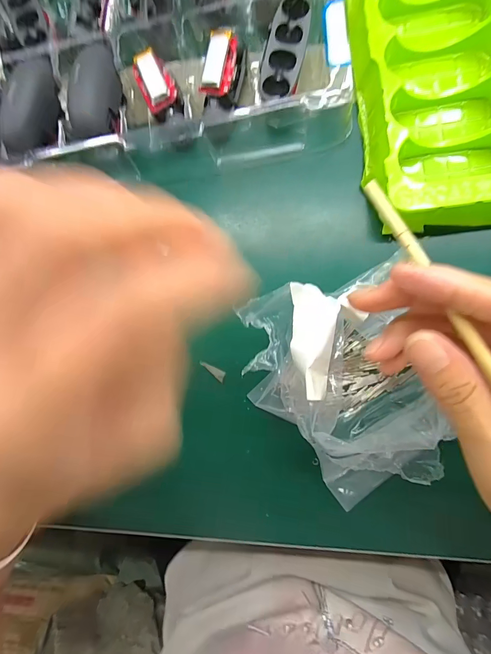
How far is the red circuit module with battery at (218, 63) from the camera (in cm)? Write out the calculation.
Opposite edges: (228, 28), (214, 97)
True size ≈ 4.4 cm
Size in pixels = sqrt((228 - 214)^2 + (97 - 28)^2) = 70 px
Focal length ≈ 340 px
Depth = focal length * true size / size in pixels = 340 * 4.4 / 70 = 21.4 cm
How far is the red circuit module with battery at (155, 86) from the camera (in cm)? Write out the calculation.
Opposite edges: (141, 52), (167, 108)
True size ≈ 4.0 cm
Size in pixels = sqrt((167 - 141)^2 + (108 - 52)^2) = 62 px
Depth = focal length * true size / size in pixels = 340 * 4.0 / 62 = 21.9 cm
